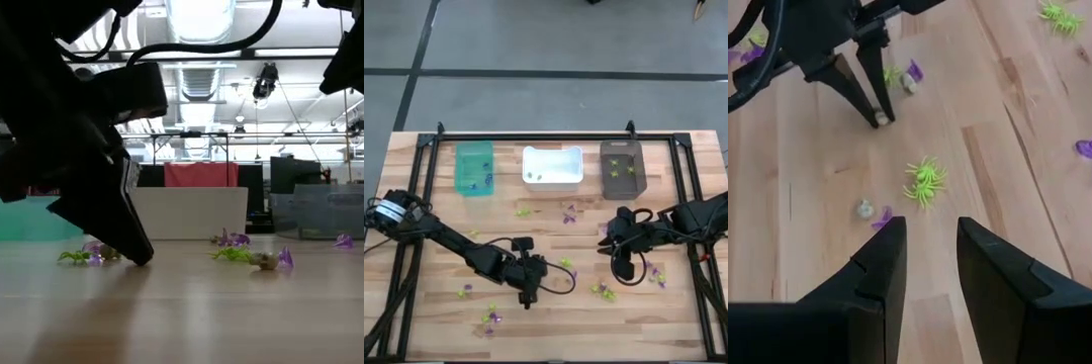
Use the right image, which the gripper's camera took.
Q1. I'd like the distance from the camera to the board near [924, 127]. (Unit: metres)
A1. approx. 0.303 m

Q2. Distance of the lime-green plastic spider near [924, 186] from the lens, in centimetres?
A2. approx. 27.5 cm

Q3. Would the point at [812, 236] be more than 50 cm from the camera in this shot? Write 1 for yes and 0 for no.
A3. 0

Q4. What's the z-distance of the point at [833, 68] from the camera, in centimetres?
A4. approx. 25.8 cm

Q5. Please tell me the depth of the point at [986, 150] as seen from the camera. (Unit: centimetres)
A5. approx. 28.3 cm

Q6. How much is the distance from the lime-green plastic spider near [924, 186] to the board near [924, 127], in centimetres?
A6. approx. 6.1 cm

